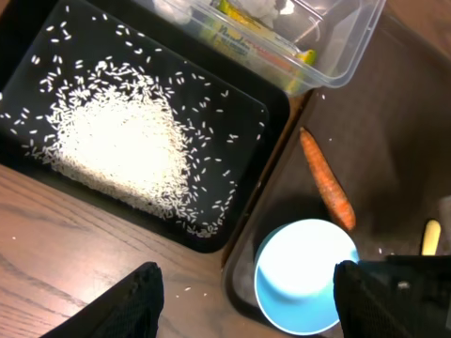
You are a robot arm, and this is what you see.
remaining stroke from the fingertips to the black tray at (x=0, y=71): 21.8 cm
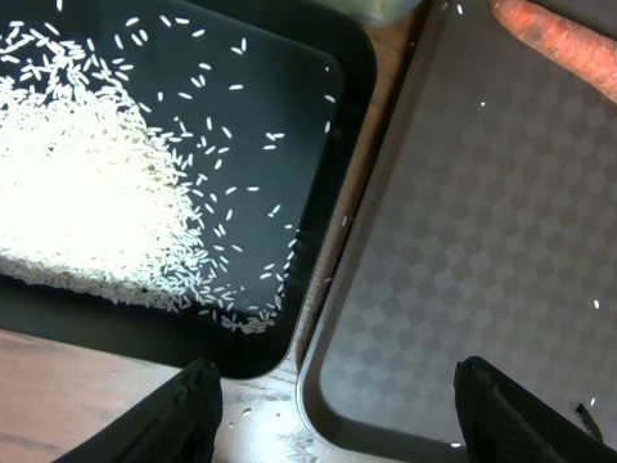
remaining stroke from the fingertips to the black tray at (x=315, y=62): 17.1 cm
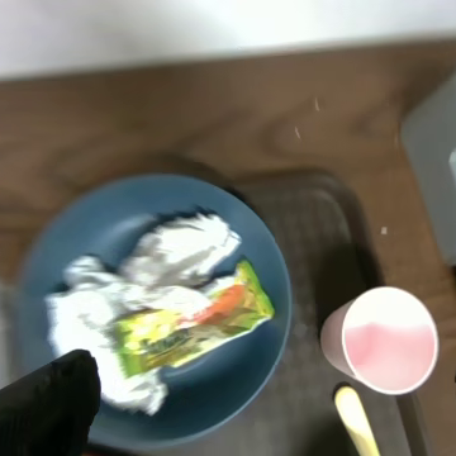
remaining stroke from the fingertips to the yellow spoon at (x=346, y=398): 18.6 cm
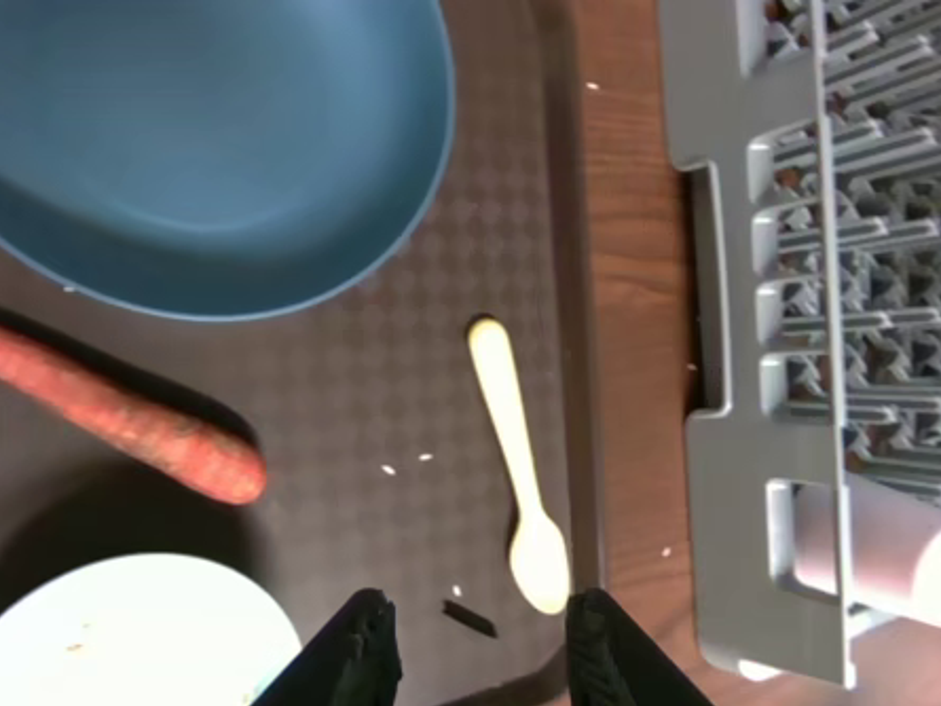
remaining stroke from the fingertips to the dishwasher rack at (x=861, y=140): 33.5 cm
